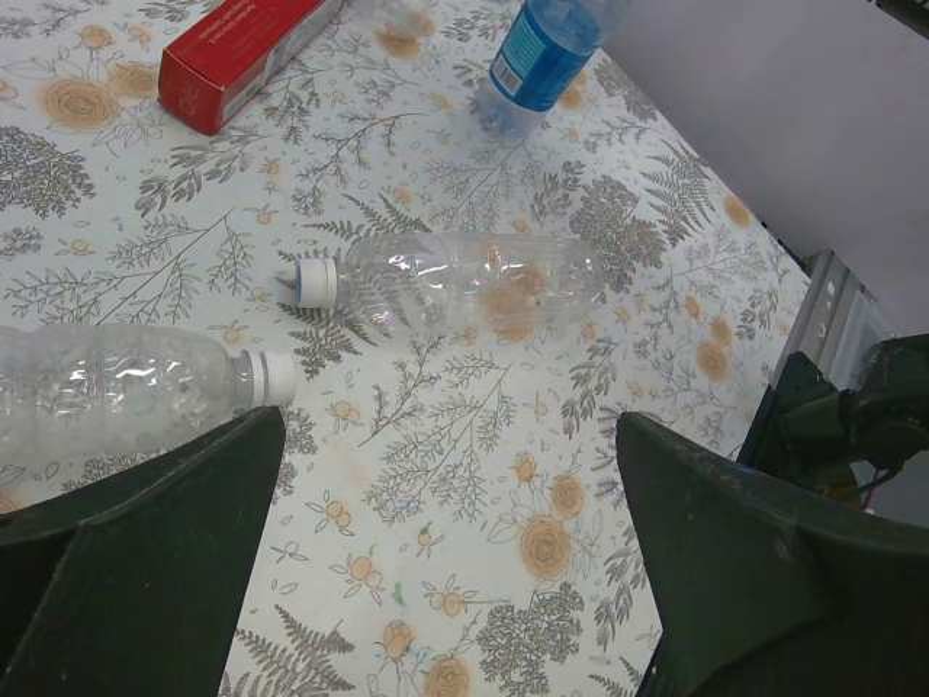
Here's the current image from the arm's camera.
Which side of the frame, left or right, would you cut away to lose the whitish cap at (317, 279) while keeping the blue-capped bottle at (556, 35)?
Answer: Left
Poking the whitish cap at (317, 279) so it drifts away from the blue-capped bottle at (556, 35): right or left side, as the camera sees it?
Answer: Right
